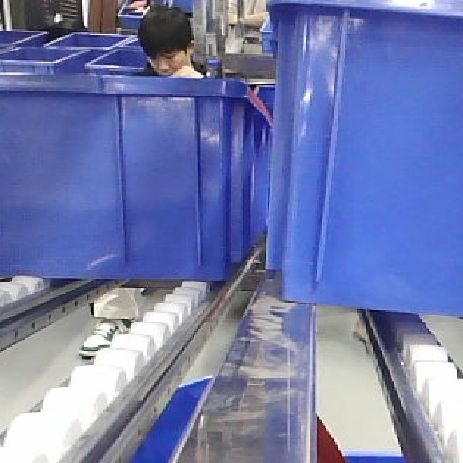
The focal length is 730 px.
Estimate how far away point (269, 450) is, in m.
0.254
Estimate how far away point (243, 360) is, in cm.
35.7
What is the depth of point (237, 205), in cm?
70.5
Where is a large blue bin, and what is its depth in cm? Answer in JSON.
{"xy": [94, 177], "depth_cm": 63.4}
